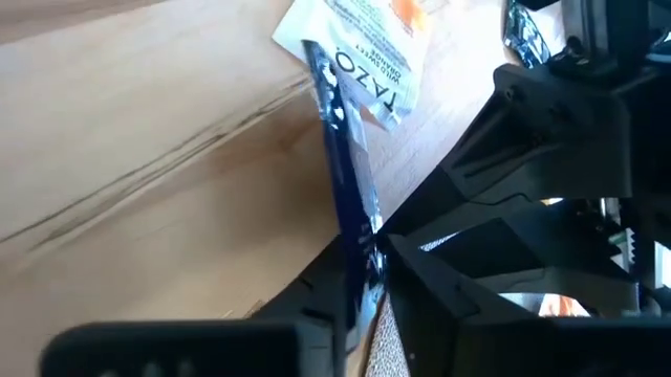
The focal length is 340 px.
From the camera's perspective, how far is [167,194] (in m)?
0.090

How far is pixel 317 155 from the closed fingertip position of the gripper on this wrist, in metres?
0.039

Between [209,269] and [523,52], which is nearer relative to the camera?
[209,269]

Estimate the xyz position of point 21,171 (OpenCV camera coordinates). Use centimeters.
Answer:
(-6.9, -0.4, 7.3)

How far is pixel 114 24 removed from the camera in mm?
90

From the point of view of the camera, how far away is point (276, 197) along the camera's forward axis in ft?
0.360

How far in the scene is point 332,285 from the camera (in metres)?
0.070

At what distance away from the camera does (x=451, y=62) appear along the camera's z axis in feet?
0.655

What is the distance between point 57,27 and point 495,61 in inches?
9.62

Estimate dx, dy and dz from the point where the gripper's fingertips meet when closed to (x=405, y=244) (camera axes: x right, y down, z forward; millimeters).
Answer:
(8, -3, -14)

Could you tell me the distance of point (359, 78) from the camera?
145 millimetres

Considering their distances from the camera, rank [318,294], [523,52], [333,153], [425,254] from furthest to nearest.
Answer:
1. [523,52]
2. [333,153]
3. [425,254]
4. [318,294]

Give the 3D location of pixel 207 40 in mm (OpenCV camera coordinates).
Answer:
(-42, -47, 105)

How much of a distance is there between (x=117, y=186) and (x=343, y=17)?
11.3 centimetres

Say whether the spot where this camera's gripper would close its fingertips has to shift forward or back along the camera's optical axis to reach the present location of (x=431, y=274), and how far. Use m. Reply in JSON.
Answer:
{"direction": "back", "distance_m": 0.035}

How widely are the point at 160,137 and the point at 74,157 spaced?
0.020 metres

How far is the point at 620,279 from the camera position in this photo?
12.3 cm

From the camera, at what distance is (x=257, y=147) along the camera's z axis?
109 millimetres

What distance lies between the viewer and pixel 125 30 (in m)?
0.091

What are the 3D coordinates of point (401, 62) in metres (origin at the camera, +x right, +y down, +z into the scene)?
(0.030, -0.063, 0.168)

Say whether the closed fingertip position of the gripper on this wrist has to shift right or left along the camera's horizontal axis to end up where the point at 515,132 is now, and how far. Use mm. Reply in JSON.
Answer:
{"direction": "right", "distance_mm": 50}

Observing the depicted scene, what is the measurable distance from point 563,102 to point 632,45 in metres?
0.020

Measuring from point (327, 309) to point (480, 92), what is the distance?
0.199 metres

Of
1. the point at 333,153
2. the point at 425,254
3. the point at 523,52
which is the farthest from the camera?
the point at 523,52

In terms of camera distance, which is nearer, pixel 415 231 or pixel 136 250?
pixel 136 250

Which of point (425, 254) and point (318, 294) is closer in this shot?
point (318, 294)

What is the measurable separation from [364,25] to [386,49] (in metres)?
0.015
